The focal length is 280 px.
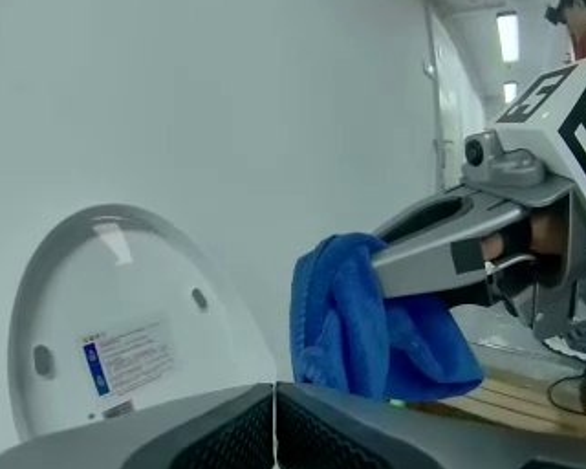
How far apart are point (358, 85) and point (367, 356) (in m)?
1.13

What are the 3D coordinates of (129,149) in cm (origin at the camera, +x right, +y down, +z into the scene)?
(-29.2, -15.6, 44.0)

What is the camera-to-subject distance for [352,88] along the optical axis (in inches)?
38.90

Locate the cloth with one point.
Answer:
[365, 319]

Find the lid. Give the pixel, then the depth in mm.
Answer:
(107,345), 349 mm

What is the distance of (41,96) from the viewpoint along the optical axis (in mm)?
317

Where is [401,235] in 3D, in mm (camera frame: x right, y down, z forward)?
(80, 0, 197)

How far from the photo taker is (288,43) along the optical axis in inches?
28.48

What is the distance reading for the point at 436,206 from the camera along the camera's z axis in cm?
18.8

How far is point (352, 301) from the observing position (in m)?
0.14

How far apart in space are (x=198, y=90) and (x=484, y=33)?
3664mm

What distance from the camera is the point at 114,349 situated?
356 millimetres

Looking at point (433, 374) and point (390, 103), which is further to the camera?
point (390, 103)

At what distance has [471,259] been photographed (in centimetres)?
13.6

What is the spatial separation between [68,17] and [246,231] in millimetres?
571

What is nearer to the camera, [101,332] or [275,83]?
[101,332]

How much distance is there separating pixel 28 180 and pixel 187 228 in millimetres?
302

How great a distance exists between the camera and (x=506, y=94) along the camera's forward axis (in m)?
3.90

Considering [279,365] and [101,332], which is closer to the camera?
[101,332]
